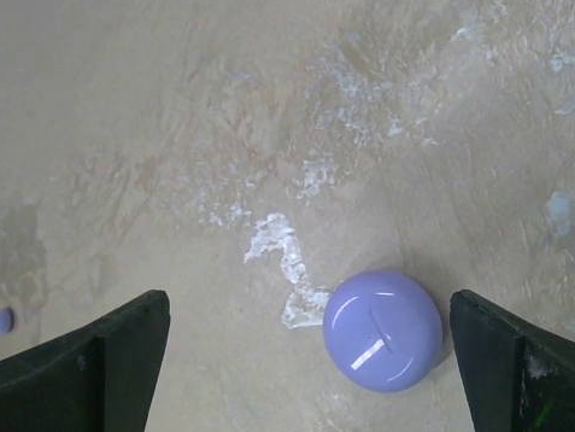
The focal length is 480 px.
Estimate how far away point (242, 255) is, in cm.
24.0
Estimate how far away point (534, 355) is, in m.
0.094
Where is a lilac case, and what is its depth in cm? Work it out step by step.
Location: (383, 330)
Opposite edges: (343, 282), (422, 377)
Apparent size = sqrt((422 - 343)^2 + (377 - 282)^2) = 124 px
Physical size: about 4.7 cm
Depth = focal length * physical size / apparent size = 480 * 4.7 / 124 = 18.2 cm
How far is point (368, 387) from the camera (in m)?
0.190
